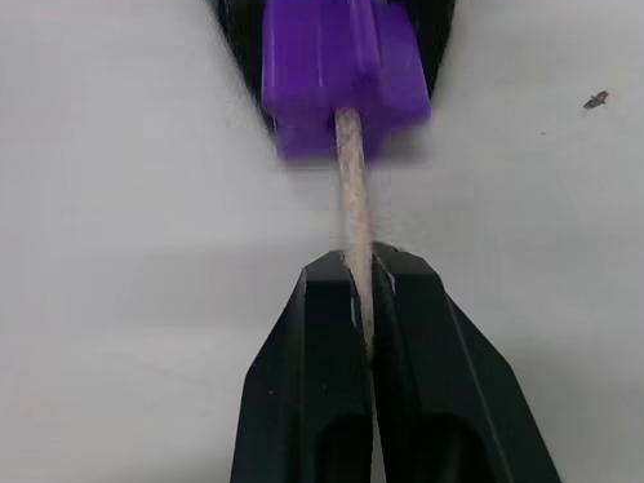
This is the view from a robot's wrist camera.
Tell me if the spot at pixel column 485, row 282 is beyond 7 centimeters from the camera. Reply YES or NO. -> YES.
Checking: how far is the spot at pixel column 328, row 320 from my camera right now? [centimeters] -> 7.0 centimeters.
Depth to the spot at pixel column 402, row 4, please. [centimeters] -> 11.4 centimeters.
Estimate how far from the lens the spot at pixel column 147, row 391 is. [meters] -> 0.100 meters.
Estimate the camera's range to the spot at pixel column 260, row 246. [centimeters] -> 11.2 centimeters.
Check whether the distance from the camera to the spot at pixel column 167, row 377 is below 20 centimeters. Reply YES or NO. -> YES.
